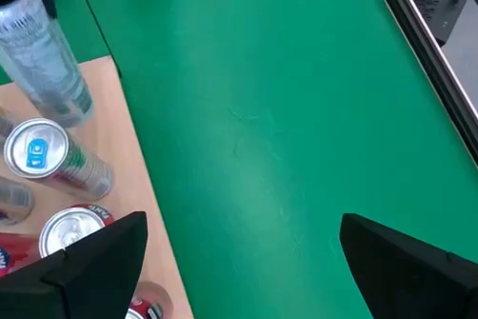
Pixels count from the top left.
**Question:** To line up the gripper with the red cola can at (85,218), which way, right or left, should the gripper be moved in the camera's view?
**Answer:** Left

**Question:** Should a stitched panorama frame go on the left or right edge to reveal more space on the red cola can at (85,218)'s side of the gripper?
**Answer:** Left

